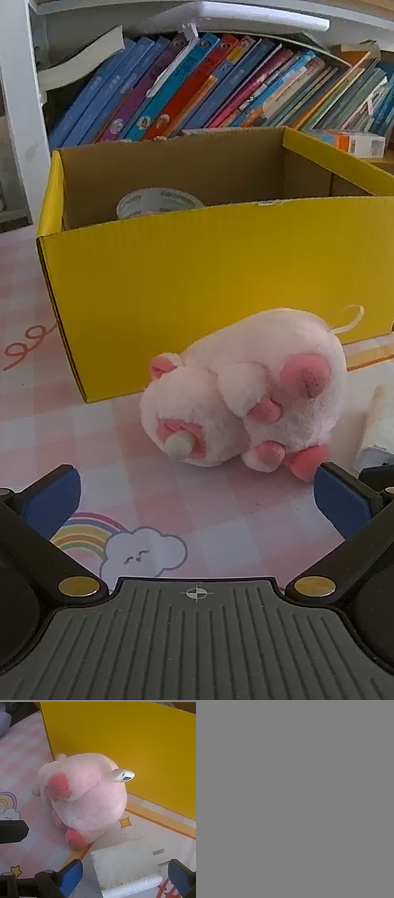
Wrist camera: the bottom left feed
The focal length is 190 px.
grip width for the white plug adapter at 128,870 (inches): 2
the white plug adapter at 128,870 camera range (inches): 6
